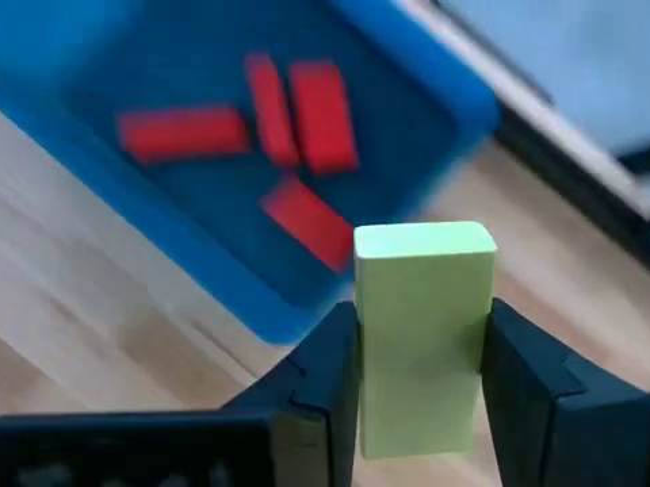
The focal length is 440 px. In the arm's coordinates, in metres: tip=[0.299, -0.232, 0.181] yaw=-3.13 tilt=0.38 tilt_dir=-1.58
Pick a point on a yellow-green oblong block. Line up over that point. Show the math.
Yellow-green oblong block: at (424, 332)
Going straight down, the gripper lands at: (414, 319)
Gap right in the picture ≈ 0.000 m
Gap up in the picture ≈ 0.000 m
Picture right, in the arm's axes = (cos(yaw), sin(yaw)) = (cos(-3.13), sin(-3.13)) = (-1.000, -0.012)
Picture up, in the arm's axes = (-sin(yaw), cos(yaw)) = (0.012, -1.000)
Move = gap right × picture right + gap up × picture up = 0.000 × (-1.000, -0.012) + 0.000 × (0.012, -1.000) = (0.000, 0.000) m
Goal = tip + move = (0.299, -0.232) + (0.000, 0.000) = (0.299, -0.232) m
Length of the move = √(0.000² + 0.000²) = 0.000 m
Lined up before moving (within 0.02 m)? 0.000 < 0.02, so yes
